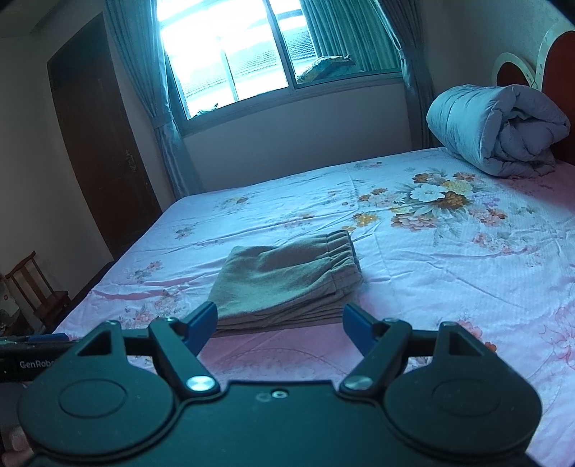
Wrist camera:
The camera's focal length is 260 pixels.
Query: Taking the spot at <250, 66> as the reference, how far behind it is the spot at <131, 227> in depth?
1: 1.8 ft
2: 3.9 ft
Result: 1: 1.8 ft
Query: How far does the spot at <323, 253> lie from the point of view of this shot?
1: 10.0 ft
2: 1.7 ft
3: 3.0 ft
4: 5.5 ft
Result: 2: 1.7 ft
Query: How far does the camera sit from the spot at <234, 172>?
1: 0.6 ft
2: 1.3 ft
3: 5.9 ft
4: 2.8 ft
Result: 3: 5.9 ft
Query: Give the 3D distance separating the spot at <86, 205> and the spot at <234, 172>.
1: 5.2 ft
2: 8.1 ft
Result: 1: 5.2 ft
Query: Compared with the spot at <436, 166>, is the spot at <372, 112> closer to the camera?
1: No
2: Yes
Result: 1: No
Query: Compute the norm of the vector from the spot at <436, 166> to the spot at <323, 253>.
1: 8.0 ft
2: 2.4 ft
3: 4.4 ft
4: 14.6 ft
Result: 2: 2.4 ft
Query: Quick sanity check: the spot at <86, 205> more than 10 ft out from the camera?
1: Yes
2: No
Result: 2: No
